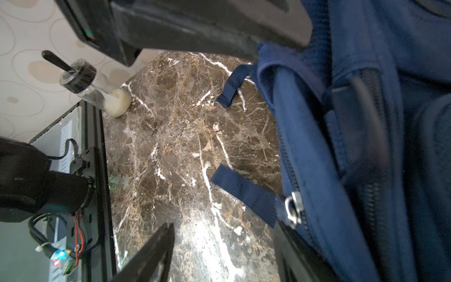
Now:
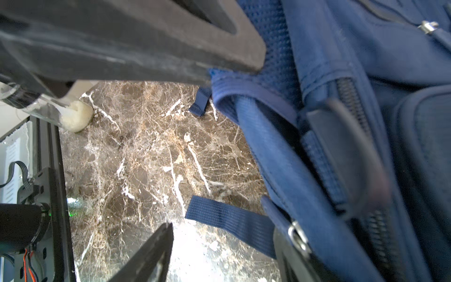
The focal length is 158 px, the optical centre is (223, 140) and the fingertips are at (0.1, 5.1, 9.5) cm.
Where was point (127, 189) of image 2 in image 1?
[159, 170]
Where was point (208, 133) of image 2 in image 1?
[236, 123]
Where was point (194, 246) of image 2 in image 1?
[219, 228]
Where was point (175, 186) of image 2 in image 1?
[202, 171]
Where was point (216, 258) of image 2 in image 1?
[240, 242]
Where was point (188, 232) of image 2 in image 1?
[214, 215]
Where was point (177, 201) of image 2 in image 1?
[204, 185]
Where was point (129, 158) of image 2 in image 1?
[162, 143]
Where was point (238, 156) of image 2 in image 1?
[266, 147]
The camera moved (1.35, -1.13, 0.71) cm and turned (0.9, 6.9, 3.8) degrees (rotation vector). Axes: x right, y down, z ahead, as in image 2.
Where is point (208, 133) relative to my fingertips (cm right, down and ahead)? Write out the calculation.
Match in image 1: (236, 123)
Lens distortion: small
With the camera's turn undone = (236, 123) rotated by (-0.9, -6.9, -3.8) degrees = (216, 125)
Disparity in x = 216 - 208 = 8 px, too small to triangulate
Estimated depth ~ 26.3 cm
Right of the camera = (x - centre x) * depth / focal length = (208 - 223) * 26.3 / 158 = -2.5 cm
Down from the camera = (y - centre y) * depth / focal length = (133 - 140) * 26.3 / 158 = -1.2 cm
From the fingertips = (right, down, depth) - fingertips = (-2.5, -1.2, 26.3) - (0.1, 5.1, 9.5) = (-2.6, -6.3, 16.8) cm
Between the fingers? no
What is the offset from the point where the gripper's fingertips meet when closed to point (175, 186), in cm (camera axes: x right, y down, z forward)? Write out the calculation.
Match in image 1: (202, 171)
Lens distortion: small, but non-square pixels can throw off triangulation
Estimated depth ~ 24.1 cm
Right of the camera ~ -7.4 cm
Down from the camera ~ 6.4 cm
From the fingertips = (right, down, depth) - fingertips = (-7.4, 6.4, 24.1) - (0.1, 5.1, 9.5) = (-7.5, 1.3, 14.6) cm
Between the fingers? no
